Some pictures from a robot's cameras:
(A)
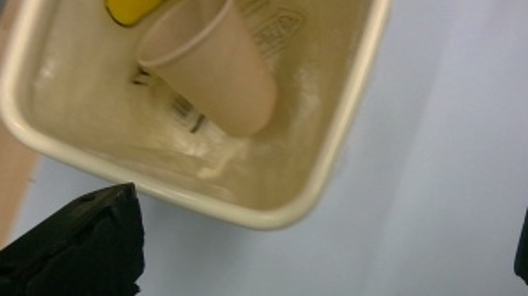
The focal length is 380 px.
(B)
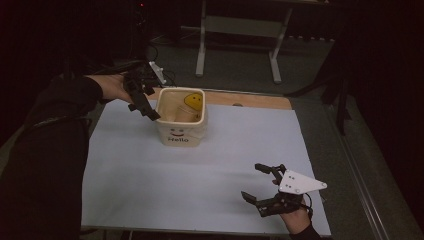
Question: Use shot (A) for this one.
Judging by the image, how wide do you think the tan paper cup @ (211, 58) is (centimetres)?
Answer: 6.3 centimetres.

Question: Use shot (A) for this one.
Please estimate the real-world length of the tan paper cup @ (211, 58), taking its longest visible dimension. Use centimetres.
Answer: 9.6 centimetres.

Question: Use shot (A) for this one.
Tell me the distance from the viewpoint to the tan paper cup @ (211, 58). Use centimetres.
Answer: 22.5 centimetres.

